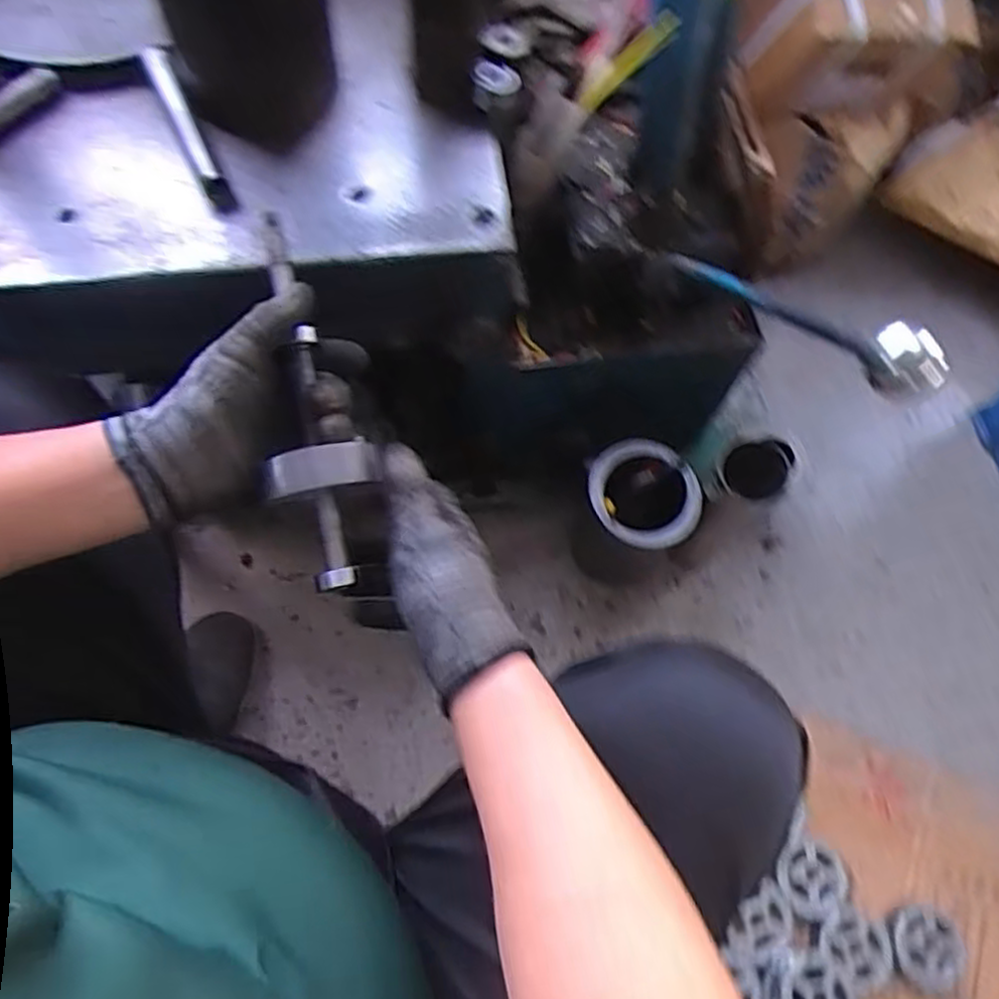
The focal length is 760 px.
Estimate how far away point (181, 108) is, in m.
0.606
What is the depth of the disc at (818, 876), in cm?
82.5
